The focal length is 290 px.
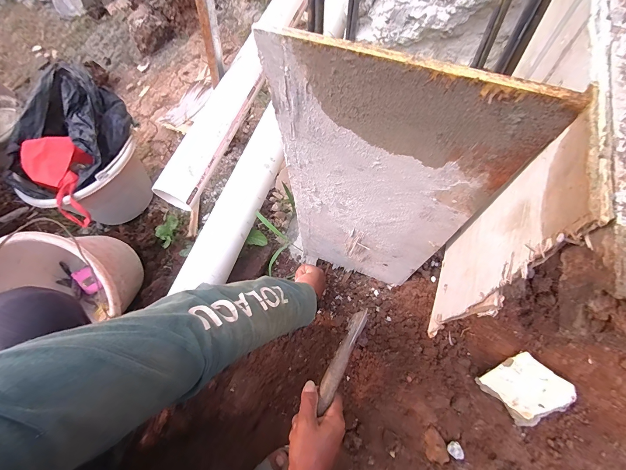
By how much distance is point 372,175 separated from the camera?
0.286m

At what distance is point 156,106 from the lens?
1064 millimetres

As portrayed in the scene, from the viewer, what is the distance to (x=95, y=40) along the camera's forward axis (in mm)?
1226

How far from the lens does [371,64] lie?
17.9cm

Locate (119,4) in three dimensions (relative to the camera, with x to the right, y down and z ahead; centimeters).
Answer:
(-84.3, -100.7, 126.6)

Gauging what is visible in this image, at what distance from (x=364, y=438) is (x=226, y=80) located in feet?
2.660

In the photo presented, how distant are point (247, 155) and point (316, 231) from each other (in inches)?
10.79

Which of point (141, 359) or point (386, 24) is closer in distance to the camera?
point (141, 359)

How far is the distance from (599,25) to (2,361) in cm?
38.1

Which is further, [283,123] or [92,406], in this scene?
[283,123]

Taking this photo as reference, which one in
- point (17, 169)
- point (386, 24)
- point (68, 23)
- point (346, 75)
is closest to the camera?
point (346, 75)

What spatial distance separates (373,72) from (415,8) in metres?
0.187

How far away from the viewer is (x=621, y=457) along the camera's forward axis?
0.407m

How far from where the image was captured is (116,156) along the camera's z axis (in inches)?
28.25

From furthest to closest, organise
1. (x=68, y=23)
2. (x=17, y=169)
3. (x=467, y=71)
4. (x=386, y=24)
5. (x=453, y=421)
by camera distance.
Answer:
(x=68, y=23) > (x=17, y=169) > (x=453, y=421) > (x=386, y=24) > (x=467, y=71)

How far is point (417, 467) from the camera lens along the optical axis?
44.5 cm

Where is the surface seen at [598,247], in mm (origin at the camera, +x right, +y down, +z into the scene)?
(128, 6, 129)

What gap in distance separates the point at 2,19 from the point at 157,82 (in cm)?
96.5

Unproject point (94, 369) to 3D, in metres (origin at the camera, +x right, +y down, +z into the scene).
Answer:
(-0.129, 0.079, 0.171)

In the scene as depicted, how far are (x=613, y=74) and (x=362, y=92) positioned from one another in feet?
0.442

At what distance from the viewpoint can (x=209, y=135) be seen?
2.167 feet

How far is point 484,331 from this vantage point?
47.9 centimetres

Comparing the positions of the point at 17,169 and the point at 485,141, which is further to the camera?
the point at 17,169
